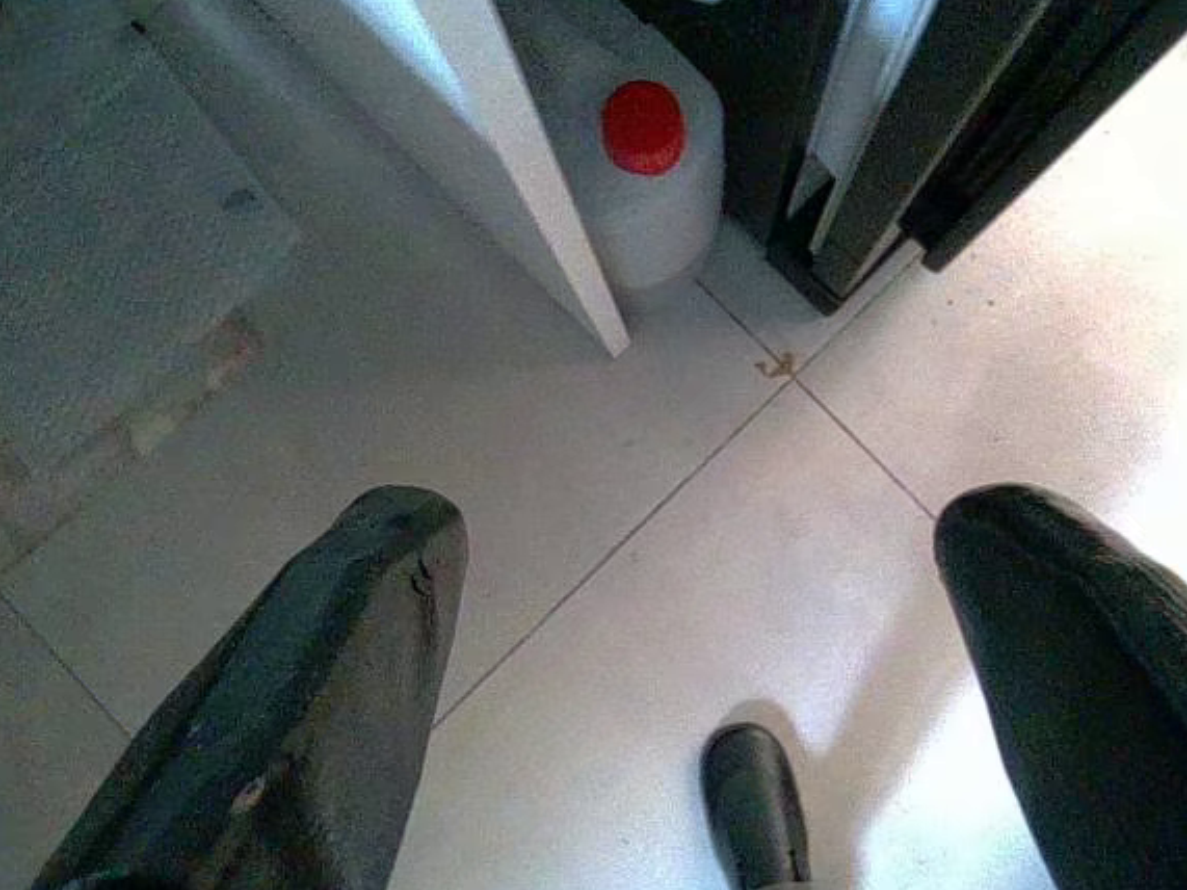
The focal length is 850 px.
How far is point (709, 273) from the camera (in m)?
0.67
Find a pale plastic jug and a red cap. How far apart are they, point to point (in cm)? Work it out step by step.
Pale plastic jug: pixel (637, 171), depth ≈ 44.5 cm
Red cap: pixel (641, 127), depth ≈ 42.9 cm
Gap across the image ≈ 1.7 cm
Depth gap = 44.5 - 42.9 = 1.6 cm
Distance = √(gap across the image² + depth gap²) = √(1.7² + 1.6²) = 2.3 cm
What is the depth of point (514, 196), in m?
0.35
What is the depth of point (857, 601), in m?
0.64
